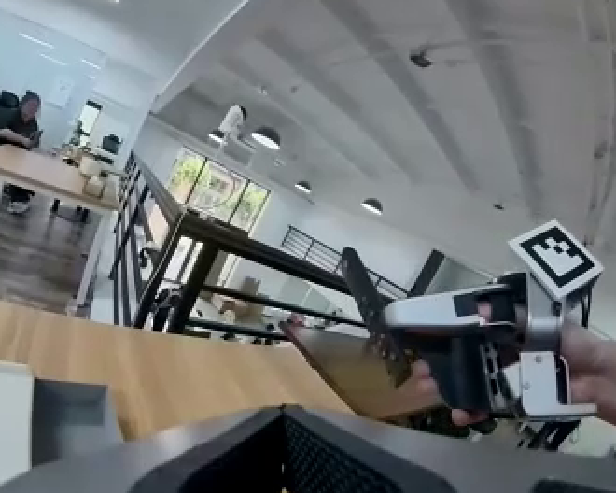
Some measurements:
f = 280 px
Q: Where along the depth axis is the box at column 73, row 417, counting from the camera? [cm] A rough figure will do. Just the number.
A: 29
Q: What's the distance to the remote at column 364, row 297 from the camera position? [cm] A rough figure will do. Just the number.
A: 26
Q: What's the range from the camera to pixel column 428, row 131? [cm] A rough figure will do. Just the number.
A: 413
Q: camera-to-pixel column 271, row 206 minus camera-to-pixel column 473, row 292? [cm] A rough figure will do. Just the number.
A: 684
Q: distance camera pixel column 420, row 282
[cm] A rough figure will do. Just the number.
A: 618
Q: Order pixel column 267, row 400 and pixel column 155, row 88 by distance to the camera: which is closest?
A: pixel column 267, row 400
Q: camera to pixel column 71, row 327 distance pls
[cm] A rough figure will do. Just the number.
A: 46
